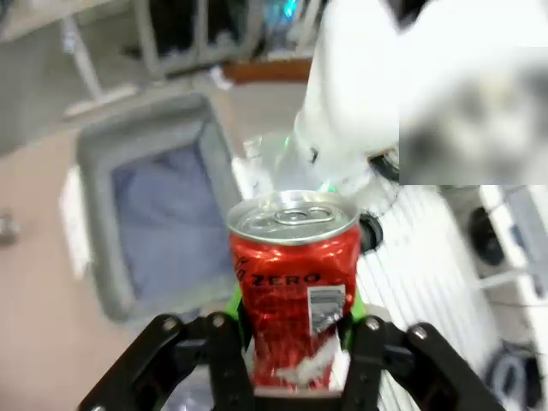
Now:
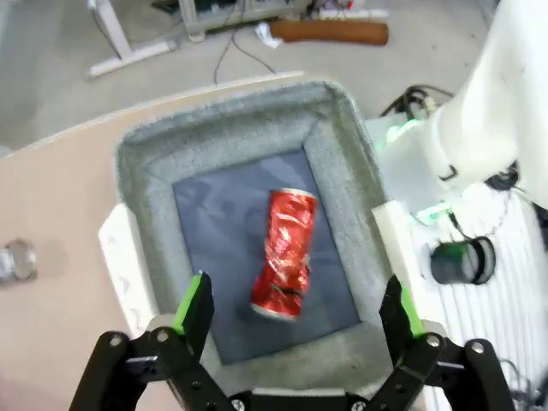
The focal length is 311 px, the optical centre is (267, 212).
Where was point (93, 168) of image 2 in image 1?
[52, 171]
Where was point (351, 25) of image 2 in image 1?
[296, 65]
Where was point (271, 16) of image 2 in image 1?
[223, 60]
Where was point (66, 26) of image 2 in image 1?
[48, 69]
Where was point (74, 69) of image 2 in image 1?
[53, 109]
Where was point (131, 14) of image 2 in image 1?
[104, 61]
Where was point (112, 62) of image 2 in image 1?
[86, 104]
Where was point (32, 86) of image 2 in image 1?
[16, 123]
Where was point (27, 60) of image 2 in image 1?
[13, 98]
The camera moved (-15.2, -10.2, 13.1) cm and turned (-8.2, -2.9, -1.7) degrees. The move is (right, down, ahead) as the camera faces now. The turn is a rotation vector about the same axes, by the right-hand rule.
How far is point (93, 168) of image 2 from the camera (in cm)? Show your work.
Match in image 1: (52, 171)
Lens distortion: too large to triangulate
Depth by eye ≈ 35.8 cm
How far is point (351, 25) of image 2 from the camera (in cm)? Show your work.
Match in image 1: (296, 65)
Lens distortion: too large to triangulate
Depth by eye ≈ 130.8 cm
